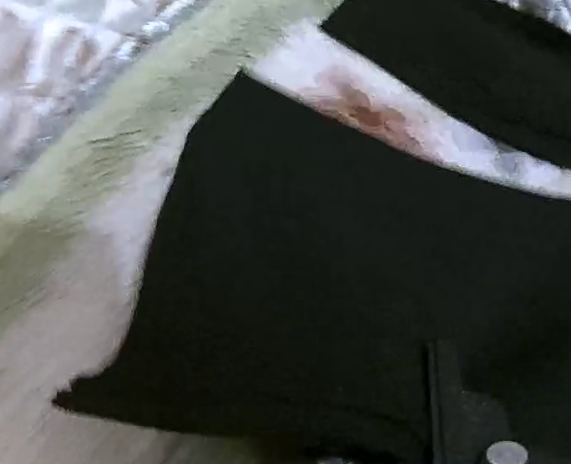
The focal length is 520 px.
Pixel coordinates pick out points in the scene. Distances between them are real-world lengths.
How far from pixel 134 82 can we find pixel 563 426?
0.203 m

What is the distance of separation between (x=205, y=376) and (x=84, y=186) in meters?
0.081

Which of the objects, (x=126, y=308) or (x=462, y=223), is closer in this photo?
(x=126, y=308)

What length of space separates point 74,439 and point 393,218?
13.1 centimetres

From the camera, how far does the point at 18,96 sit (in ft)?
0.552

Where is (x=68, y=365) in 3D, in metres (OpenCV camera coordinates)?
(-0.065, 0.038, 0.137)

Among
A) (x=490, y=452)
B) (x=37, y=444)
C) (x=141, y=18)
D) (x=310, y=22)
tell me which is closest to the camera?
(x=490, y=452)

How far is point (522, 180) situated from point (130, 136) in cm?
18.2

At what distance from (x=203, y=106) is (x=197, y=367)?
0.358 feet

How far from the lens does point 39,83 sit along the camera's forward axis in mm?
176

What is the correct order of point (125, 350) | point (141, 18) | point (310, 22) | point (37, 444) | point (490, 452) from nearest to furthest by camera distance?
1. point (490, 452)
2. point (37, 444)
3. point (125, 350)
4. point (141, 18)
5. point (310, 22)

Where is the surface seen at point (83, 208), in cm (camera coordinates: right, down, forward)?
(-7.0, -0.7, 16.6)

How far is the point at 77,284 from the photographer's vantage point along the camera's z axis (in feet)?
0.499

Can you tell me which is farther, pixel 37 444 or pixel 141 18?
pixel 141 18

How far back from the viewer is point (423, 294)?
0.161 metres

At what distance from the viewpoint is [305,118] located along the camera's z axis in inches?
8.33

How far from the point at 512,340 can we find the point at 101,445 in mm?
131

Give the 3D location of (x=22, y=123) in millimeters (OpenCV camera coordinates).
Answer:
(-102, -39, 175)

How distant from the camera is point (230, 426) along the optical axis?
0.114m

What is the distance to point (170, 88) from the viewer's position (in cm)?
20.3

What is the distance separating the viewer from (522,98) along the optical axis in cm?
24.2

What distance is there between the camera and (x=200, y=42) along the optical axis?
22.3 centimetres

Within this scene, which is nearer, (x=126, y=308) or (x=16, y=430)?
(x=16, y=430)
